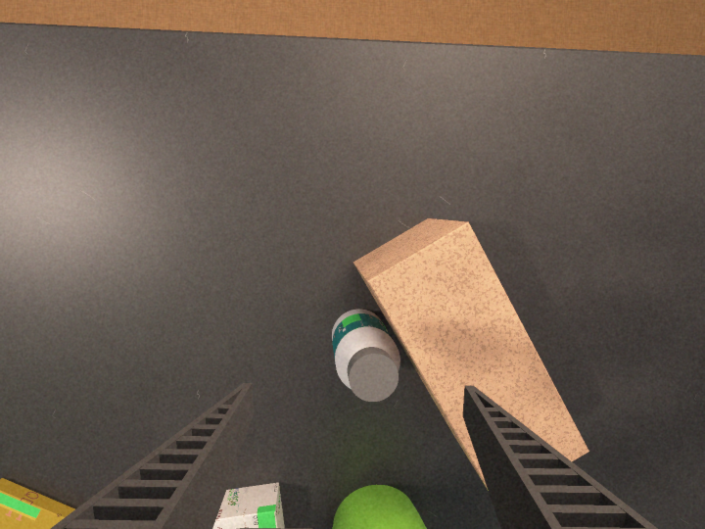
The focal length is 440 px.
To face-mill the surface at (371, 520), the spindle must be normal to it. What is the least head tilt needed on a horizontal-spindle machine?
3 degrees
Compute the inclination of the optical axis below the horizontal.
81 degrees
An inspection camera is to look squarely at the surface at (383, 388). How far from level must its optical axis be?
90 degrees
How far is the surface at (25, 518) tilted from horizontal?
0 degrees
